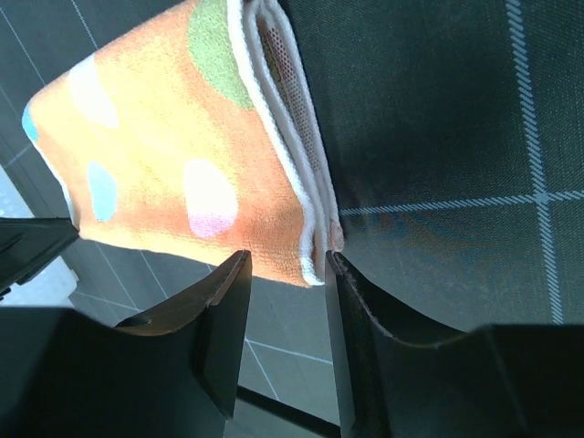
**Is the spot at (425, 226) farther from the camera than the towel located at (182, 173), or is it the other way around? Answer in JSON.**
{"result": "towel located at (182, 173)"}

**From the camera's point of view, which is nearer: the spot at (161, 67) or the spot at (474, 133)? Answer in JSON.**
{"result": "spot at (474, 133)"}

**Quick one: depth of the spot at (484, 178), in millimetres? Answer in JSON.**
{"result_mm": 121}

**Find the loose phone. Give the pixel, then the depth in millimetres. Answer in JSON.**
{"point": null, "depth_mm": null}

